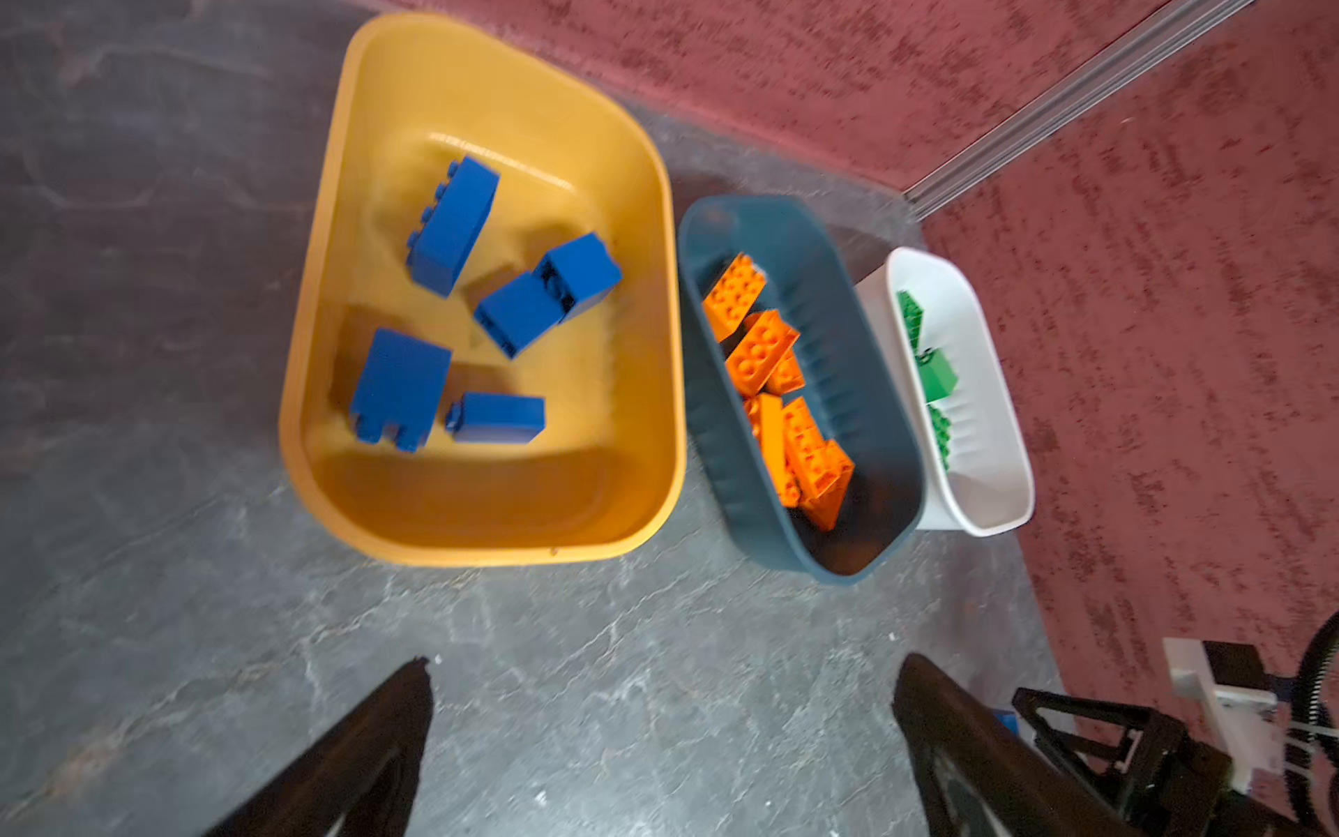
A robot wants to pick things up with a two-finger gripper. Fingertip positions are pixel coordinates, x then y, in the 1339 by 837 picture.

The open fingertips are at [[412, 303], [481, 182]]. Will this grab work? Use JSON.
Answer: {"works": true}

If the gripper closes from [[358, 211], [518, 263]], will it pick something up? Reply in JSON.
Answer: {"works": false, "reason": "blocked"}

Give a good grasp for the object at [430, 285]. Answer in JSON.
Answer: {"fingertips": [[405, 213], [492, 262]]}

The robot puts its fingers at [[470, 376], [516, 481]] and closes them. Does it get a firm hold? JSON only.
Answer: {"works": true}

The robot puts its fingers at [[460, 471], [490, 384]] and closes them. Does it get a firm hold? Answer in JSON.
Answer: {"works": true}

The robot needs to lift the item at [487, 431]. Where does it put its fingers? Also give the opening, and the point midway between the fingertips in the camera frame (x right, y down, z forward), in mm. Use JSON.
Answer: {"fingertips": [[488, 389], [488, 465]], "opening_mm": 38, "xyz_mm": [-93, 6, 248]}

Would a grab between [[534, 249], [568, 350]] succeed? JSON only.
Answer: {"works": true}

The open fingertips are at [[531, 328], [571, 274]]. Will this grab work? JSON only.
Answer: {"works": false, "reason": "too_narrow"}

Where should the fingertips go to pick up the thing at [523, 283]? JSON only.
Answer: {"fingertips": [[515, 263], [573, 343]]}

